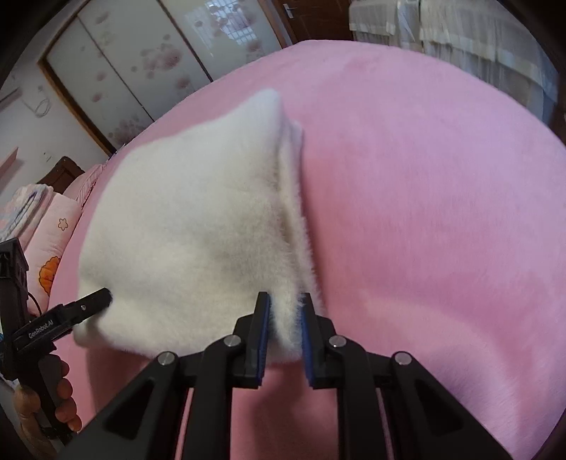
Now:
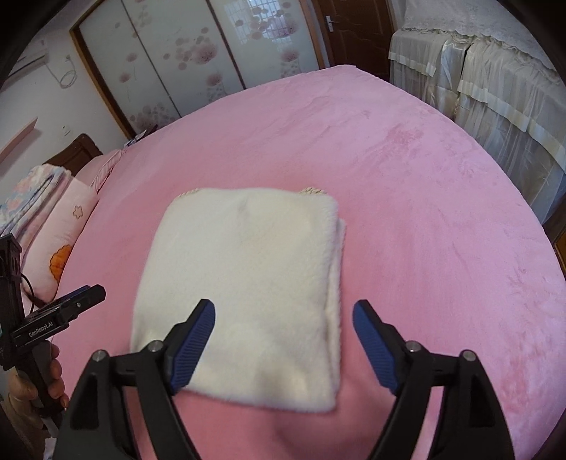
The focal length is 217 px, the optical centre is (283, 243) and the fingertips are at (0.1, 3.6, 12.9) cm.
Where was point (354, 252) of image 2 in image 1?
[315, 143]
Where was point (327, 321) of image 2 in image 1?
[283, 208]
